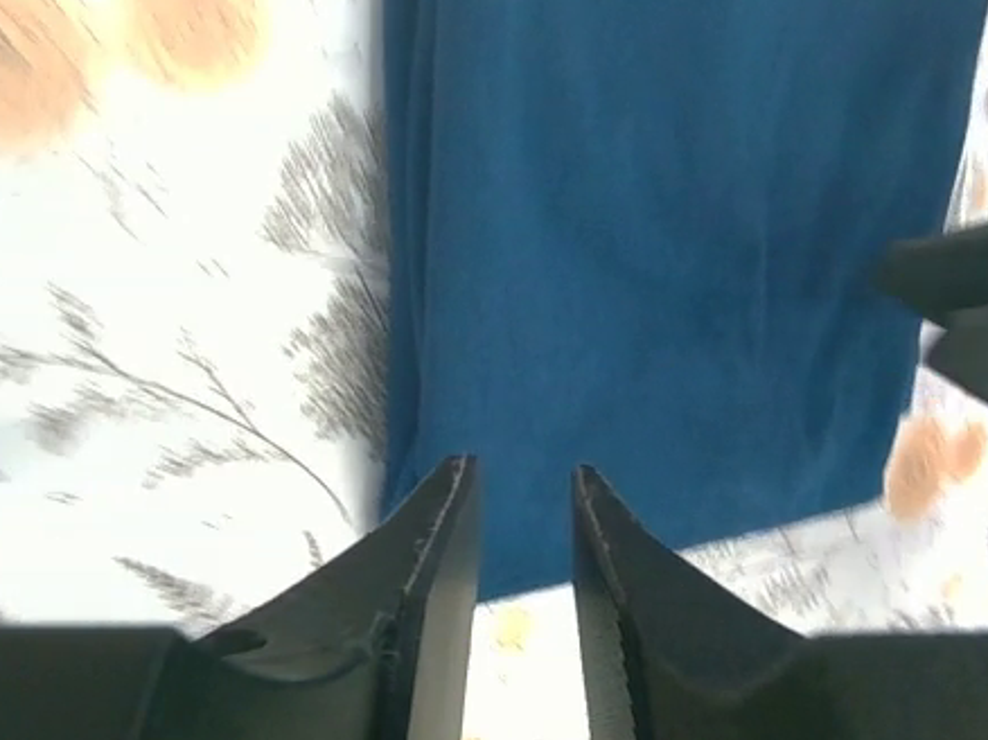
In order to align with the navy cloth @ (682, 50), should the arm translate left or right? right
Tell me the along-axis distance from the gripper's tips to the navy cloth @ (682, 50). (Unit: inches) 5.5 in
